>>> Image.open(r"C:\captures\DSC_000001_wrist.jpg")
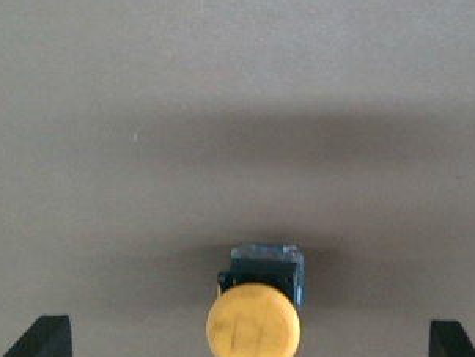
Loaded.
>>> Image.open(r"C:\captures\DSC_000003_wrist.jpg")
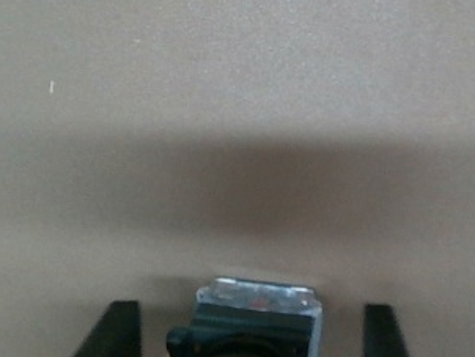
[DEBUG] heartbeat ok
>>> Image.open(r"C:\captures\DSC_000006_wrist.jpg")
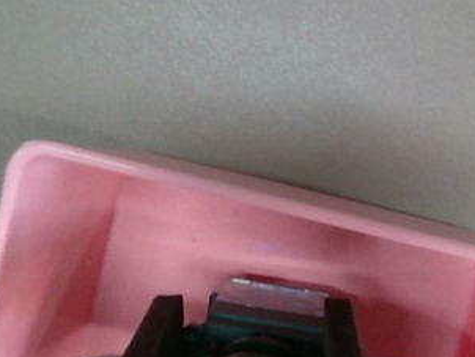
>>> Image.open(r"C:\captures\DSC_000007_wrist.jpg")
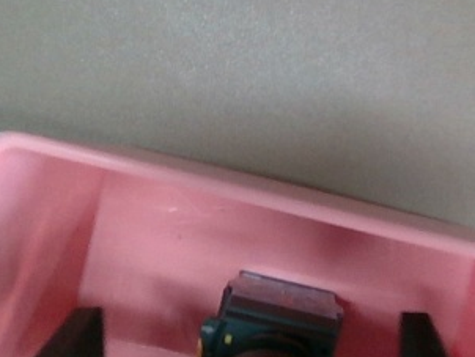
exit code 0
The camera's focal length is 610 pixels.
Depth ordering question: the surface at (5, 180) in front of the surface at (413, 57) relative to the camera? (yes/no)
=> yes
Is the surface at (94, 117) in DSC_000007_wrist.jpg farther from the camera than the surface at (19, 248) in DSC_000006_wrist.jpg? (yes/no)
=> yes
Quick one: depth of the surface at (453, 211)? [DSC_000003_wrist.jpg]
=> 7.4 in
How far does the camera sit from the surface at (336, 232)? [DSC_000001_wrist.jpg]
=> 12.8 in
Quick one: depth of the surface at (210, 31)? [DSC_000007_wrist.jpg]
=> 7.9 in
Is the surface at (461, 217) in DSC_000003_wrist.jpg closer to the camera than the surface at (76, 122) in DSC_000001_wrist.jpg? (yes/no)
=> yes
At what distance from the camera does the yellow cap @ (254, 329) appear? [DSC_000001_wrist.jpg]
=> 10.2 in
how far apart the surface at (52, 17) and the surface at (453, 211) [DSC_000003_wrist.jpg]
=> 5.5 in
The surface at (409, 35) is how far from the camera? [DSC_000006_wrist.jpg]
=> 7.8 in
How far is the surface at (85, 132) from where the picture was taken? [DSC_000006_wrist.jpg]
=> 8.5 in
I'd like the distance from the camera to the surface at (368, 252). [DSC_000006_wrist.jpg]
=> 8.3 in
